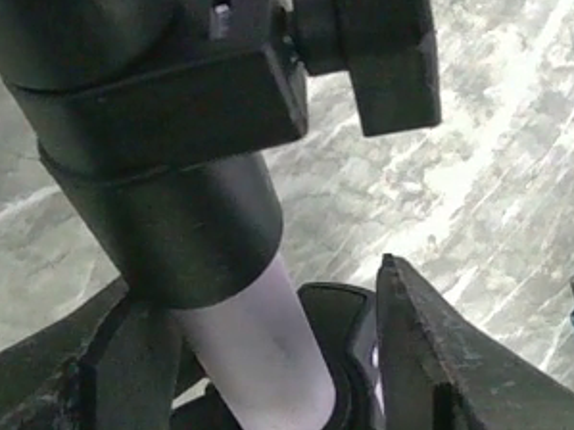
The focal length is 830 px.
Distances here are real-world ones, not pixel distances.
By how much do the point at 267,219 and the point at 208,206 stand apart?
0.48 inches

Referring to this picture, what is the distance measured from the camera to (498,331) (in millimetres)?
334

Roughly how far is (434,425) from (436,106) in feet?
0.134

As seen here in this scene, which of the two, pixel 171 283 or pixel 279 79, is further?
pixel 171 283

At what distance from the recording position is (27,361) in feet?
0.309

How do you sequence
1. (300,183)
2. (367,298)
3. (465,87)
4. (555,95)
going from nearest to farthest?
1. (367,298)
2. (300,183)
3. (465,87)
4. (555,95)

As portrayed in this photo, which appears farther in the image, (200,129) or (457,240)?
(457,240)

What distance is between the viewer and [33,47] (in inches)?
3.16

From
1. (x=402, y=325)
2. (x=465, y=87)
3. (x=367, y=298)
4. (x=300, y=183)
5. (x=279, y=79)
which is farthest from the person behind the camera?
(x=465, y=87)

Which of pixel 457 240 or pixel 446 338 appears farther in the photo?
pixel 457 240

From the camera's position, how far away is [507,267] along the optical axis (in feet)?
1.047

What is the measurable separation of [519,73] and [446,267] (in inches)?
2.85

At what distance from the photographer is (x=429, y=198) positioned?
27.1 cm

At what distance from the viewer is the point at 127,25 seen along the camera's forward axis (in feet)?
0.269

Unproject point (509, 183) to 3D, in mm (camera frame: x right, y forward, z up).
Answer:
(80, 294, 12)

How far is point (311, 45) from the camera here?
0.091 metres

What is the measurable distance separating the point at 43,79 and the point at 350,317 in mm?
106

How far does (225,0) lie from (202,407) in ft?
0.302

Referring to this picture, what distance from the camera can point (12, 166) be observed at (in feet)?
0.594

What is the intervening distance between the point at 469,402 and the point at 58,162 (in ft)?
0.169

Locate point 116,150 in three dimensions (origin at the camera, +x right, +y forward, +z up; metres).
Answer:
(-0.018, 0.090, 0.007)

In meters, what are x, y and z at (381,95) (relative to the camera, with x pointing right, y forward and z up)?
(0.011, 0.097, 0.014)

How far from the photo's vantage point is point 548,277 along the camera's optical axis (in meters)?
0.340
